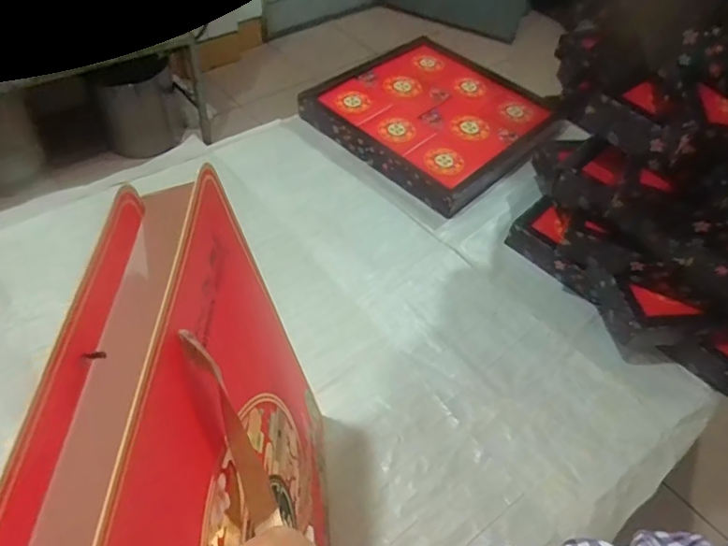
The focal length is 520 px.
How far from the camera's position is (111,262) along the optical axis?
33.9 cm

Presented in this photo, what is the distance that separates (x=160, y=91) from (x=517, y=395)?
1.58 m

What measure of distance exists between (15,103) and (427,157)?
1316mm

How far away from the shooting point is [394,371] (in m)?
0.78

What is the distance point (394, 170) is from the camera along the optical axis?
3.265 ft

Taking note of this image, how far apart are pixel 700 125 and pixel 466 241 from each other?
15.96 inches

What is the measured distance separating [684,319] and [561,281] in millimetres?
189

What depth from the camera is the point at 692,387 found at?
0.80 m

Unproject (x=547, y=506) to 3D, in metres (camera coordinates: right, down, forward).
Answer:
(0.240, 0.305, 0.683)

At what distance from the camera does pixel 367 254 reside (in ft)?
2.94

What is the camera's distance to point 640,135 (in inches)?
26.37

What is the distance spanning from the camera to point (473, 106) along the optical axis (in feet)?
3.65

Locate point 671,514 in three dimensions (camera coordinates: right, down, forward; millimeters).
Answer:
(728, 573, 1239)

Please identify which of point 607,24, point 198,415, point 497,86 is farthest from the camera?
point 497,86

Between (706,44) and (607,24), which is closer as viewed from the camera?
(706,44)

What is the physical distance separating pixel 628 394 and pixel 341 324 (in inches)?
17.34

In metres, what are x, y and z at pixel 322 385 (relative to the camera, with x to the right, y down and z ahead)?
(-0.061, 0.164, 0.760)

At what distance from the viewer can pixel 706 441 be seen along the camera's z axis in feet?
4.48

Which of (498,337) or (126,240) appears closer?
(126,240)

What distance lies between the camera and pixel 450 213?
96.7cm

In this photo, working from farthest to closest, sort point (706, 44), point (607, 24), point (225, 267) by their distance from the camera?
point (607, 24) > point (706, 44) > point (225, 267)

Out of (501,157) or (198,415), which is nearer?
(198,415)

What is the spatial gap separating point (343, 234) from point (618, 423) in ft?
1.71
